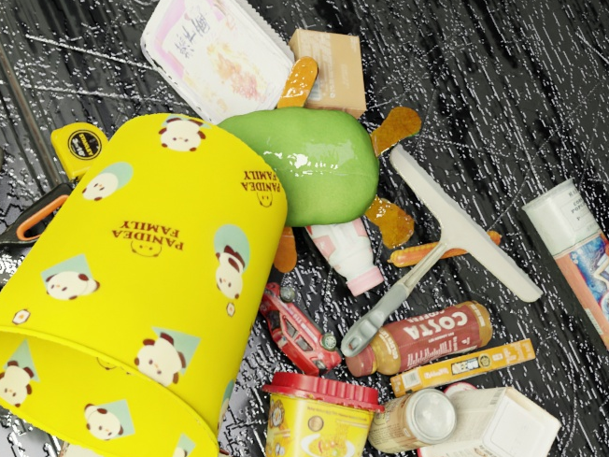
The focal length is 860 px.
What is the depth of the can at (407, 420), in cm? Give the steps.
Endpoints: (368, 436), (456, 415)
Actual size ≈ 9.8 cm
Apparent size = sqrt((456 - 368)^2 + (436 - 415)^2) = 90 px
Depth = focal length * actual size / apparent size = 860 * 9.8 / 90 = 93.6 cm
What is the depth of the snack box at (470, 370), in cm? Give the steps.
Endpoints: (392, 386), (534, 349)
Actual size ≈ 16.9 cm
Apparent size = sqrt((534 - 392)^2 + (386 - 349)^2) = 147 px
Depth = focal length * actual size / apparent size = 860 * 16.9 / 147 = 98.9 cm
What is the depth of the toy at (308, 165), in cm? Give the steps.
Endpoints: (278, 245), (420, 127)
Actual size ≈ 19.5 cm
Apparent size = sqrt((420 - 278)^2 + (245 - 127)^2) = 185 px
Depth = focal length * actual size / apparent size = 860 * 19.5 / 185 = 90.6 cm
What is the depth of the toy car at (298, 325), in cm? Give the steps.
Endpoints: (263, 294), (338, 365)
Actual size ≈ 11.4 cm
Apparent size = sqrt((338 - 263)^2 + (365 - 294)^2) = 103 px
Depth = focal length * actual size / apparent size = 860 * 11.4 / 103 = 95.2 cm
